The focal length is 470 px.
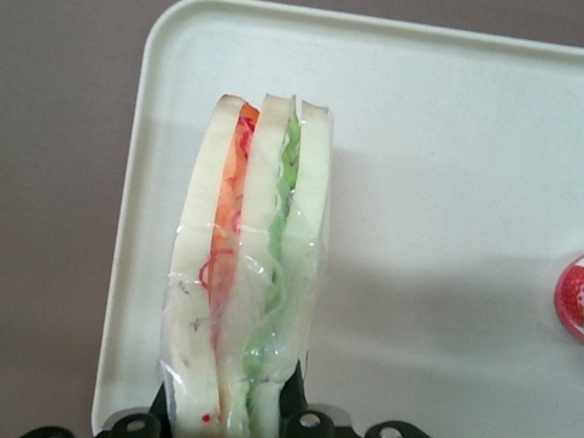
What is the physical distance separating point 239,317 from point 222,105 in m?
0.077

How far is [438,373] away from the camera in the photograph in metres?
0.251

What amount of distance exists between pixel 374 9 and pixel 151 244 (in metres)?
0.171

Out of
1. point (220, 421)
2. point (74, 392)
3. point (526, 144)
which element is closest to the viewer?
point (220, 421)

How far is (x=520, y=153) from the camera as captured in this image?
0.787ft

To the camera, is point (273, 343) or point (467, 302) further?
point (467, 302)

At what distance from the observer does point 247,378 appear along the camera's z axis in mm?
118

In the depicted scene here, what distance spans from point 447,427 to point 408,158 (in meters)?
0.144

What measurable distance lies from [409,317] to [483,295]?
1.53 inches

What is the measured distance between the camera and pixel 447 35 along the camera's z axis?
23.0 cm

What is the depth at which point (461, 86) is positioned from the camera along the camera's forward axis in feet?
0.784

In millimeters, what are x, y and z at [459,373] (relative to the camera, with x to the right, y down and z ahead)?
(87, 81, 250)

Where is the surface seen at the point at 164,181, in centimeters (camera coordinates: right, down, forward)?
(-6.9, -2.0, 25.0)

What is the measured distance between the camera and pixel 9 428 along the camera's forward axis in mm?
271

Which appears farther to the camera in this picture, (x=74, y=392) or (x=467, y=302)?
(x=74, y=392)

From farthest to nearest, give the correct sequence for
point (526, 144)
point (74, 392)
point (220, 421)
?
point (74, 392) → point (526, 144) → point (220, 421)

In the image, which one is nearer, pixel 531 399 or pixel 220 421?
pixel 220 421

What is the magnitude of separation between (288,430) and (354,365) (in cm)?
14.8

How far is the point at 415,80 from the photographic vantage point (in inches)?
9.45

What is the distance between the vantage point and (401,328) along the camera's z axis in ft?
0.820

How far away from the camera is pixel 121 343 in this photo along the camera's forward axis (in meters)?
0.258

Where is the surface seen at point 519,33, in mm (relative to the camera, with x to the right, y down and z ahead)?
(113, -93, 238)

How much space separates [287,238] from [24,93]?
21.0 centimetres
